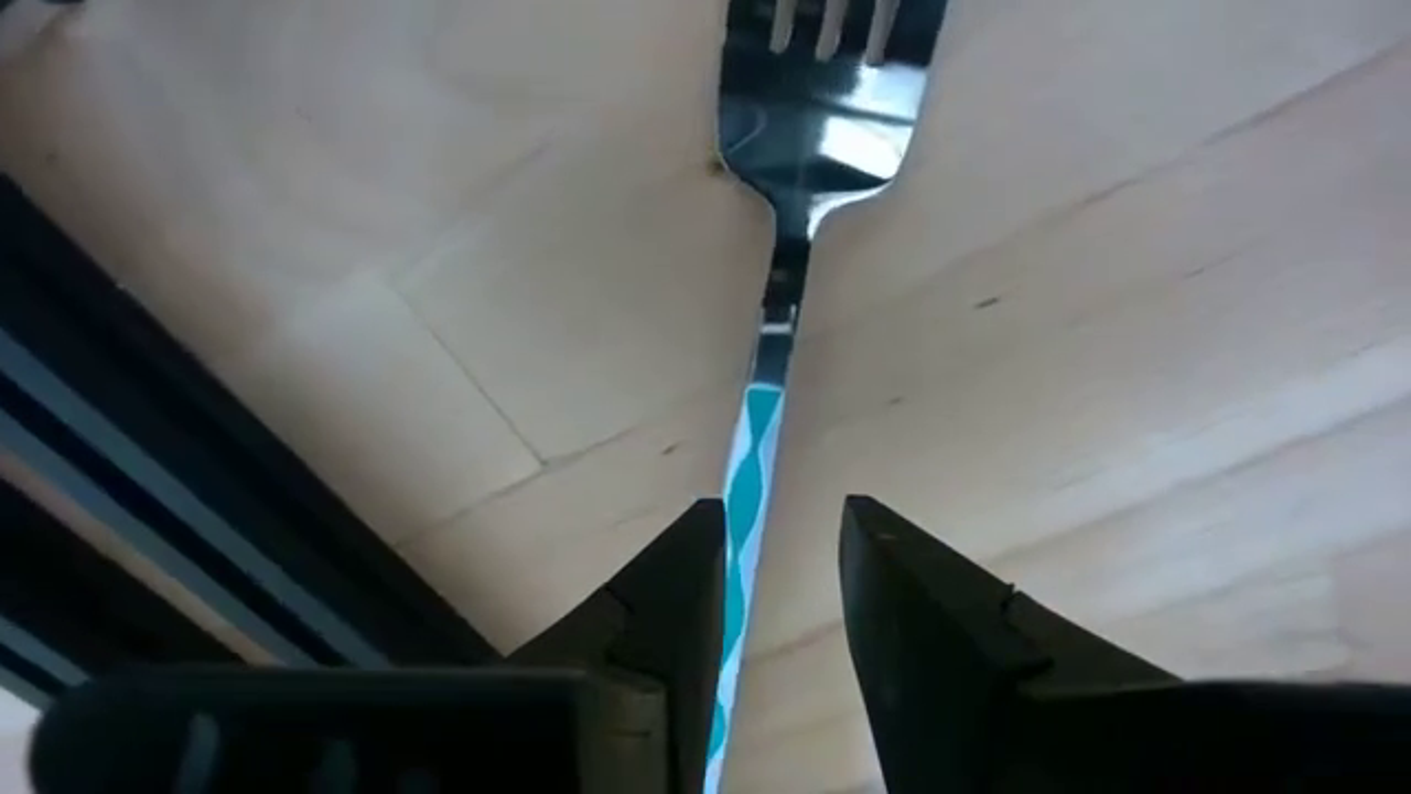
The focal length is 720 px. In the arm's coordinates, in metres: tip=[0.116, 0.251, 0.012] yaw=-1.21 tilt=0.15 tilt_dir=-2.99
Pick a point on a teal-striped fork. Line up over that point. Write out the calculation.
Teal-striped fork: pixel (777, 331)
Spot straight below the gripper: (772, 447)
Offset right in the picture ≈ 0.001 m
Offset up in the picture ≈ 0.022 m
Picture right, in the arm's axes = (cos(yaw), sin(yaw)) = (cos(-1.21), sin(-1.21)) = (0.353, -0.936)
Picture up, in the arm's axes = (-sin(yaw), cos(yaw)) = (0.936, 0.353)
Move = offset right × picture right + offset up × picture up = 0.001 × (0.353, -0.936) + 0.022 × (0.936, 0.353) = (0.021, 0.007) m
New position = tip + move = (0.116, 0.251) + (0.021, 0.007) = (0.137, 0.258) m
Length of the move = √(0.021² + 0.007²) = 0.022 m
Lined up before the move (within 0.02 m)? 0.022 ≥ 0.02, so no
